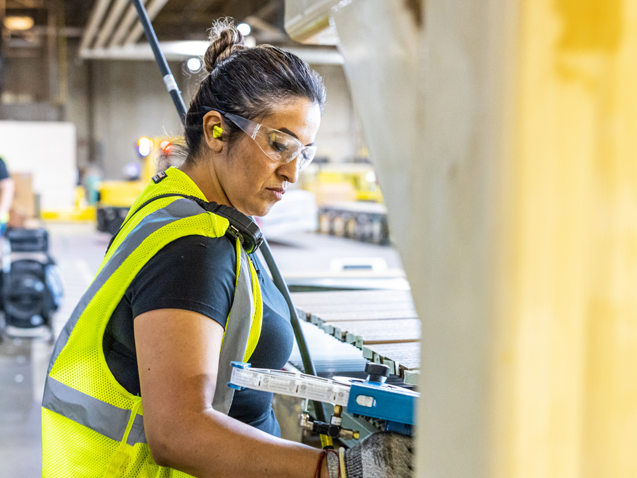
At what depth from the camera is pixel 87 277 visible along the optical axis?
8.28 metres

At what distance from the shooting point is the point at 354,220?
40.4ft

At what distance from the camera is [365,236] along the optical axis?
12.1 m

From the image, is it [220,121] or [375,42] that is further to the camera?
[220,121]

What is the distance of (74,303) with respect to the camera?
696cm

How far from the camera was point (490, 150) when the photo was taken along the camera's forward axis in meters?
0.40

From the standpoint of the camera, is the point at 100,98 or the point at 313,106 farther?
the point at 100,98

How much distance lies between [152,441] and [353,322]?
2.98ft

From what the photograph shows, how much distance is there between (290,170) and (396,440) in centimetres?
68

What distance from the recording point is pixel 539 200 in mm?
391

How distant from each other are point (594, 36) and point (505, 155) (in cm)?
9

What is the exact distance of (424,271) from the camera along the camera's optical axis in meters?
0.49

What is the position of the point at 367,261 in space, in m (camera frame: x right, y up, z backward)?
(0.29, -0.13, -3.89)

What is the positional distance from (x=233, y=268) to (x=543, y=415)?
0.75m

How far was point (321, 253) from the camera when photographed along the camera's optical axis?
10.8 meters

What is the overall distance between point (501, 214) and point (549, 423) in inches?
5.3

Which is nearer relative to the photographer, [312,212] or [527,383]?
[527,383]

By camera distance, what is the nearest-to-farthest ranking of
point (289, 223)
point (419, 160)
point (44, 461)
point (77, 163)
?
point (419, 160), point (44, 461), point (289, 223), point (77, 163)

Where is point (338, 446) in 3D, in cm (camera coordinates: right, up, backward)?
(5, -52, -163)

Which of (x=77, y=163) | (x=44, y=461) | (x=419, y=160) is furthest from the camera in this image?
(x=77, y=163)

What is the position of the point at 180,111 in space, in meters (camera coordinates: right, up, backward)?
(-0.35, 0.32, -1.63)

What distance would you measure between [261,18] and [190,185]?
16.8 metres

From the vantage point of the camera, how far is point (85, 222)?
518 inches
